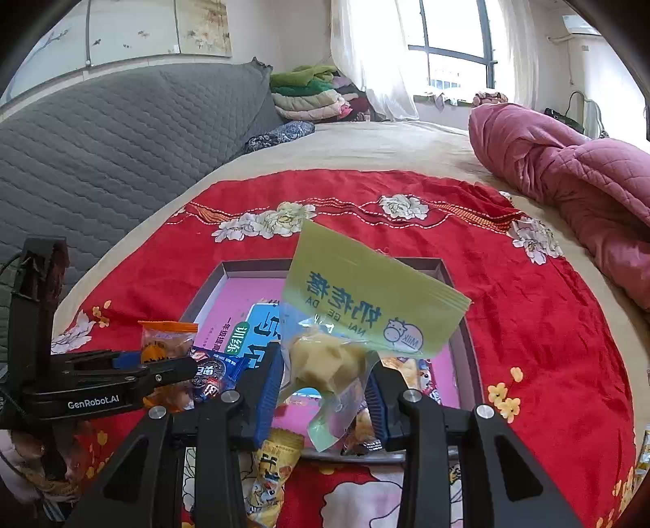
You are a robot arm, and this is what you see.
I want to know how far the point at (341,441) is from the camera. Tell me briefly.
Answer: Depth: 0.172 metres.
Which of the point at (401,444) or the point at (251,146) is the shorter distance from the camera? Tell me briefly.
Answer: The point at (401,444) is closest.
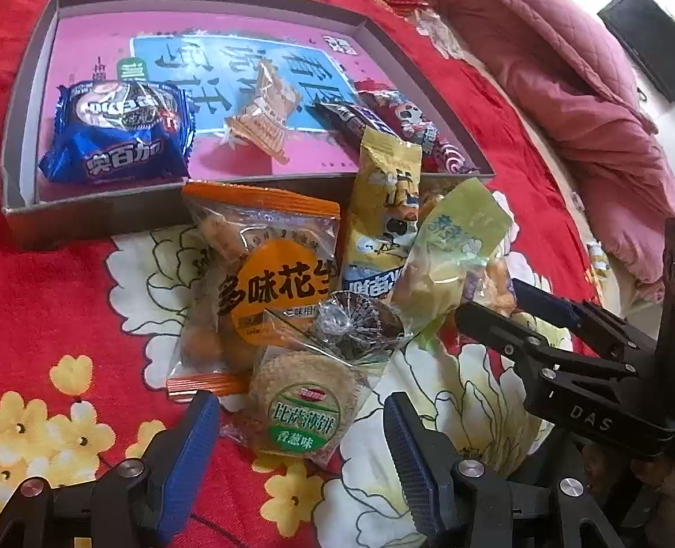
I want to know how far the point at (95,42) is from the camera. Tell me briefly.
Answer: Depth: 0.163 metres.
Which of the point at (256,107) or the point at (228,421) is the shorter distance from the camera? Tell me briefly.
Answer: The point at (228,421) is closest.
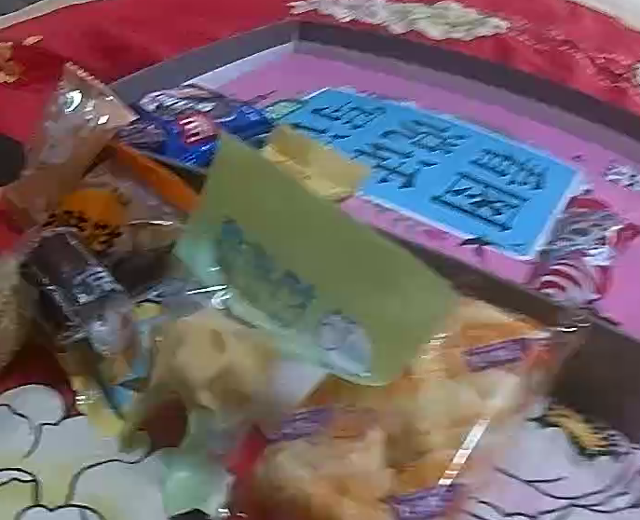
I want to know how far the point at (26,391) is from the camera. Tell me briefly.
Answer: Depth: 0.172 metres.
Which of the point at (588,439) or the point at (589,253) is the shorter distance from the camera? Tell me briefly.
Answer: The point at (588,439) is closest.
